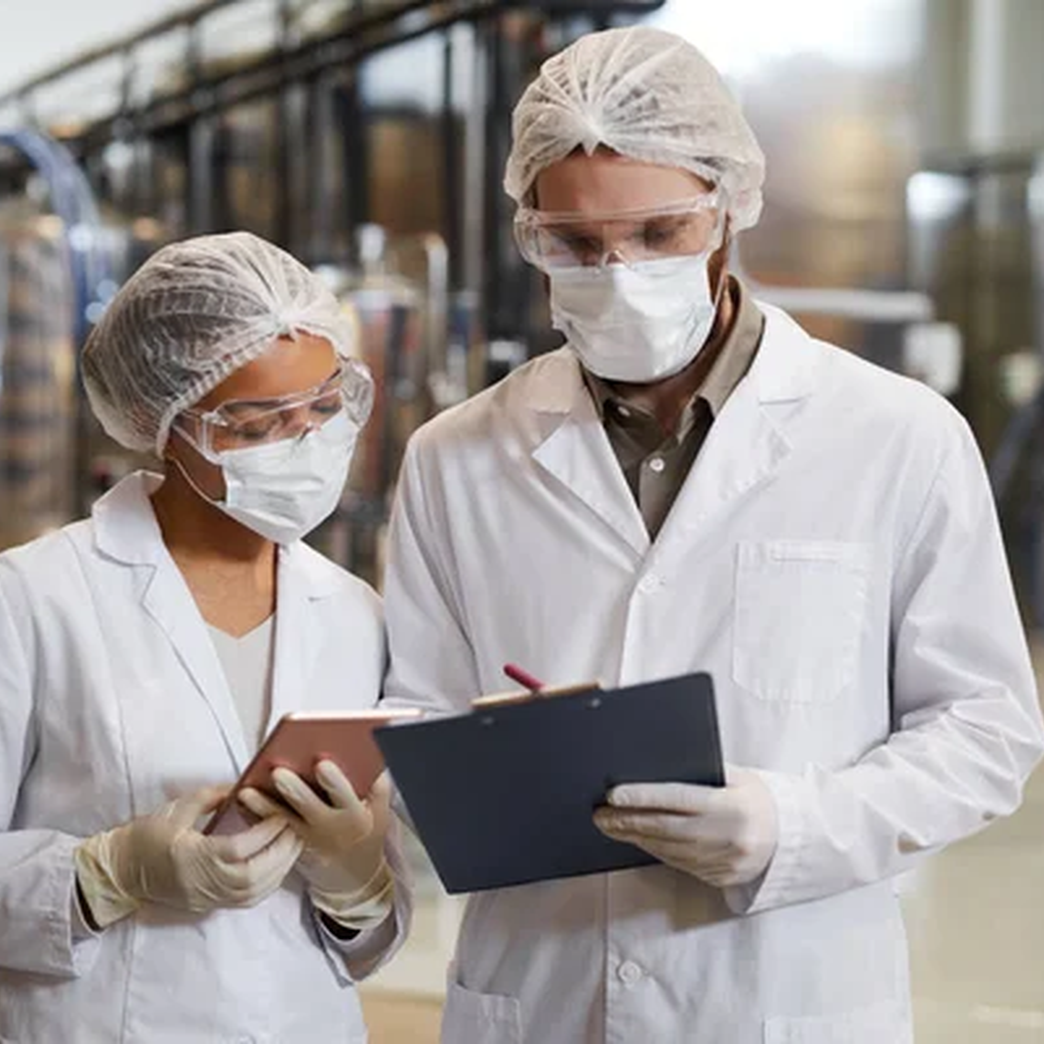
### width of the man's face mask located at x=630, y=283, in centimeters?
I'd say 16.8 centimeters.

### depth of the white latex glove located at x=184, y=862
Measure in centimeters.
The camera is 203.0 centimeters from the white latex glove located at x=184, y=862.

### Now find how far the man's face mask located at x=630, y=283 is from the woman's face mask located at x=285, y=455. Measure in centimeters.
About 29.7 centimeters, straight-line.

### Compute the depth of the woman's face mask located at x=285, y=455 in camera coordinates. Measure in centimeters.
Looks like 216.5 centimeters.

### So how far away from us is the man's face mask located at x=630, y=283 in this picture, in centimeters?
I'd say 215.6 centimeters.

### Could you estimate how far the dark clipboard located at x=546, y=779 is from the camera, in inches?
Estimated at 78.5 inches.

